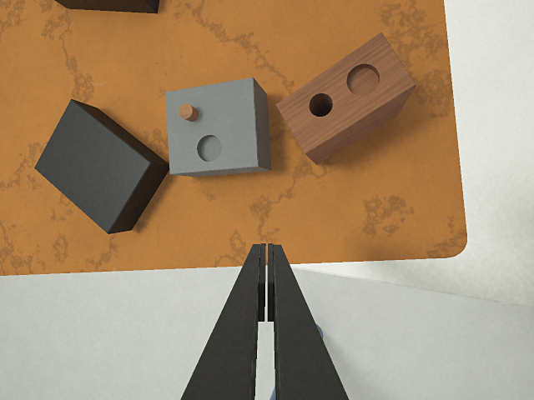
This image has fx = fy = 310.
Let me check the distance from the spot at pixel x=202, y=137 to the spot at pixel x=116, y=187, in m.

0.085

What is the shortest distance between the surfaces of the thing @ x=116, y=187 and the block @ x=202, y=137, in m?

0.020

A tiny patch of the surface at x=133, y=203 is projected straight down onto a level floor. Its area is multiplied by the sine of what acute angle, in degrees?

0

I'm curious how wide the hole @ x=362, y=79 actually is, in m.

0.016

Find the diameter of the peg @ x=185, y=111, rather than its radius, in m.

0.010

